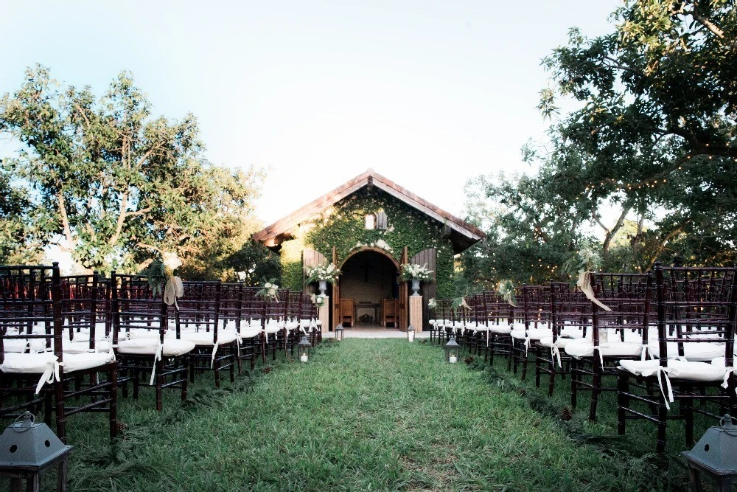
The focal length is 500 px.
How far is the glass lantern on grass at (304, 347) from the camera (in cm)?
720.7
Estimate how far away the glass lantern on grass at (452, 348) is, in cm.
703.5
